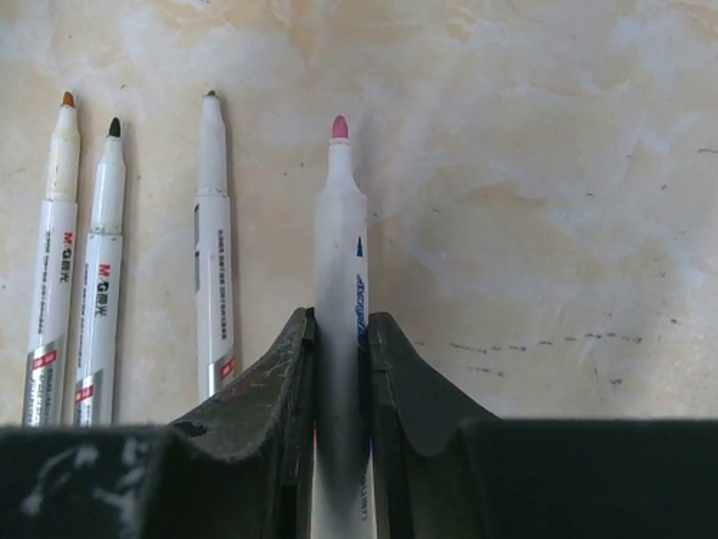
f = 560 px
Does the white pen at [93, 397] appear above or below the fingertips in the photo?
below
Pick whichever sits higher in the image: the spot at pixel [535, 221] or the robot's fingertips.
the spot at pixel [535, 221]
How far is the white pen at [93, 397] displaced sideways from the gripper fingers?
7.5 centimeters left
